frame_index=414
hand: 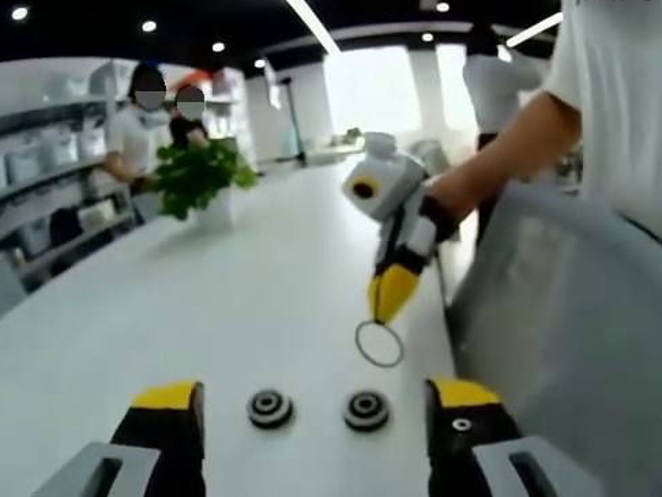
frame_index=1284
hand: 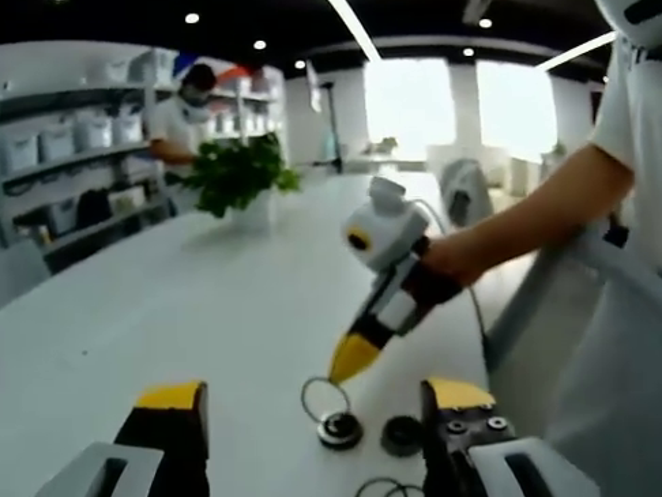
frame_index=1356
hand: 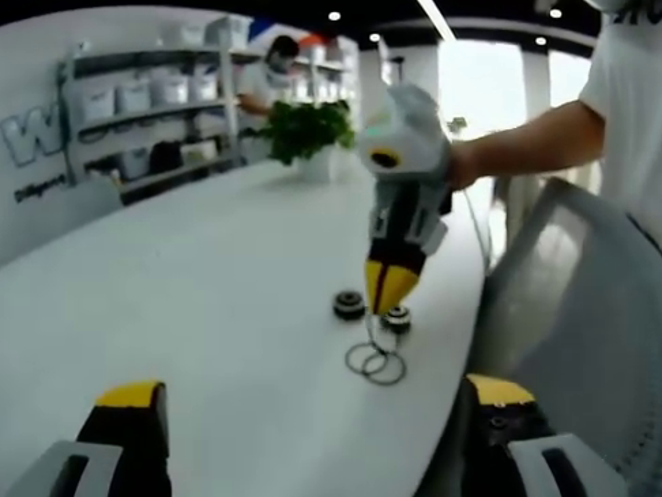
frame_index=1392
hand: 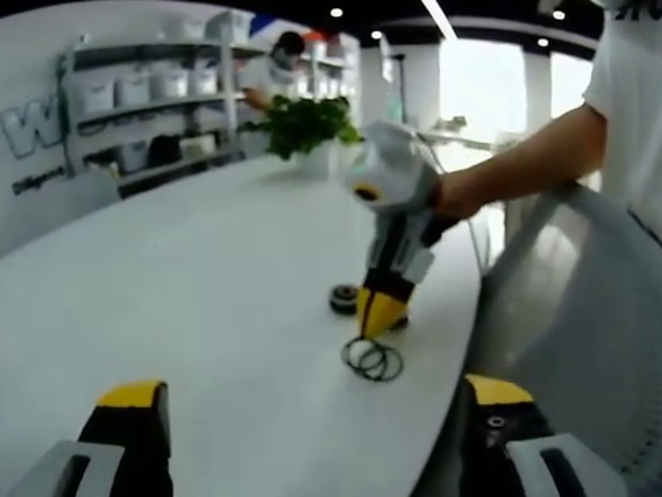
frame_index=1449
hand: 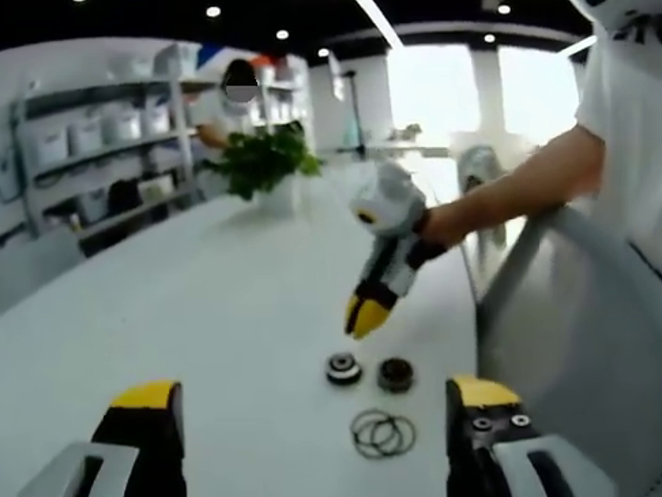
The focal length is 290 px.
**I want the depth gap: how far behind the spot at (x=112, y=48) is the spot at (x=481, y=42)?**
Roughly 6.4 feet.

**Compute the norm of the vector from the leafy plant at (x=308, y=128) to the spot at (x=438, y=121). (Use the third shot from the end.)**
My estimate is 2.5 feet.

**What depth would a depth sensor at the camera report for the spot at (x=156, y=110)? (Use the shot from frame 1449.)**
The depth is 6.3 feet.

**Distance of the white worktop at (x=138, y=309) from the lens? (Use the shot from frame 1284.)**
Its depth is about 1.6 feet.

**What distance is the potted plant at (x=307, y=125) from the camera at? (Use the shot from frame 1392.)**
I'd say 2.9 feet.

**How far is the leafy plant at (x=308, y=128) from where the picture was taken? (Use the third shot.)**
About 2.9 feet.

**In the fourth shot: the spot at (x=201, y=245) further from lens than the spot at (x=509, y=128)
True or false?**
false

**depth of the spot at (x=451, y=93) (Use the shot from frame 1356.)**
14.1 feet, roughly.

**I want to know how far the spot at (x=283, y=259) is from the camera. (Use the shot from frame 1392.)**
About 1.5 feet.

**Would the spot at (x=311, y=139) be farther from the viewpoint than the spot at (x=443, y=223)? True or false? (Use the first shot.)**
true

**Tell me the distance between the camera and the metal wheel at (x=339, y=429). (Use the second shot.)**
0.8 feet from the camera.

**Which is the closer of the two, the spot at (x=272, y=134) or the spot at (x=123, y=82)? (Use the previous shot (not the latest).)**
Closer: the spot at (x=272, y=134)

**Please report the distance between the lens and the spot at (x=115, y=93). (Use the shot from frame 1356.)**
The camera is 4.7 feet from the spot at (x=115, y=93).

